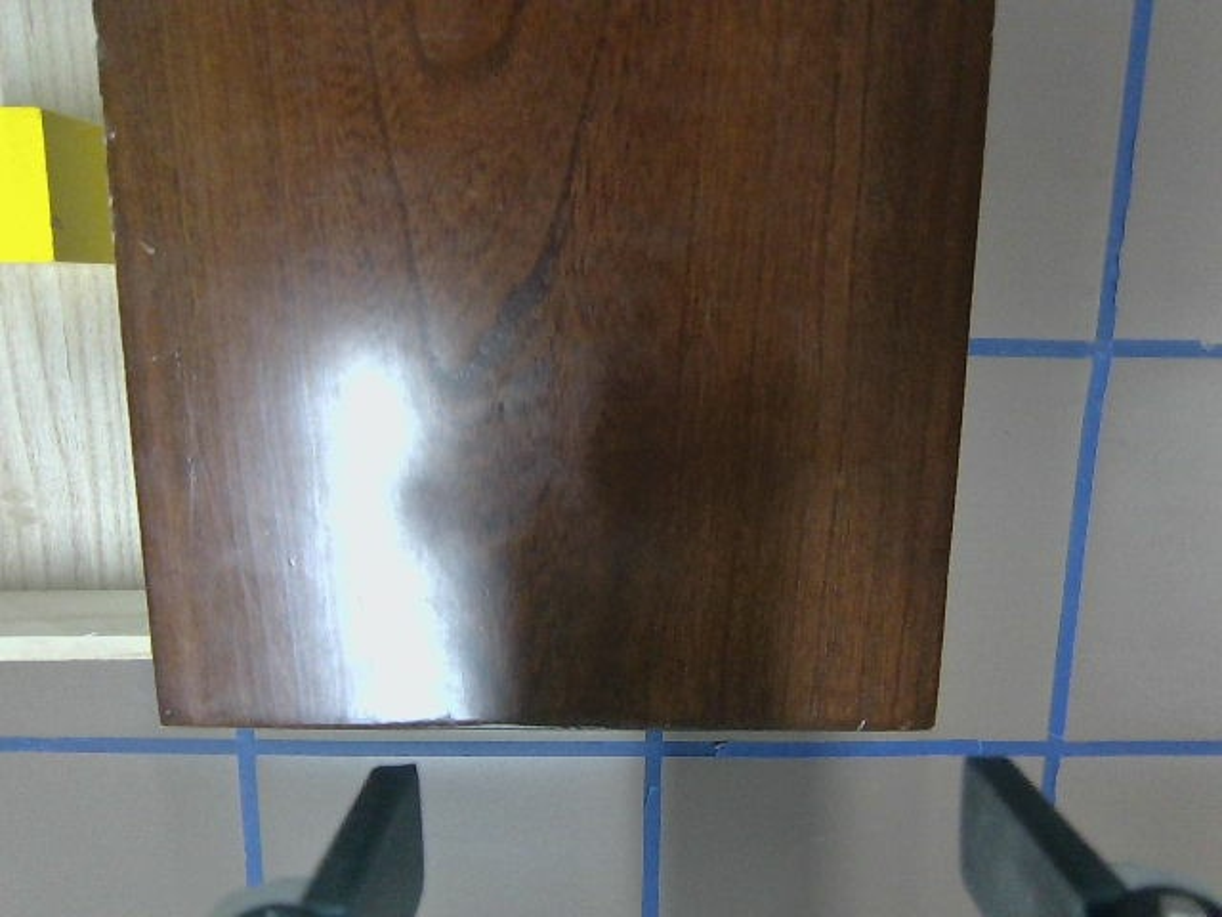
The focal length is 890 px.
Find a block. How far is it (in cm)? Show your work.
Pixel: (48, 182)
Edge pixels: (57, 113), (57, 260)
Size in the image = 260 - 113 = 147 px
Physical size: about 5.0 cm
Depth = focal length * physical size / size in the image = 890 * 5.0 / 147 = 30.3 cm
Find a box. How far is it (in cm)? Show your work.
Pixel: (552, 362)
Edge pixels: (126, 365), (963, 365)
Size in the image = 963 - 126 = 837 px
Physical size: about 25.5 cm
Depth = focal length * physical size / size in the image = 890 * 25.5 / 837 = 27.1 cm
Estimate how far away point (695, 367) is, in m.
0.272
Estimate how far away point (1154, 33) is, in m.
0.457
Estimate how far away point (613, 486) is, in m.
0.278
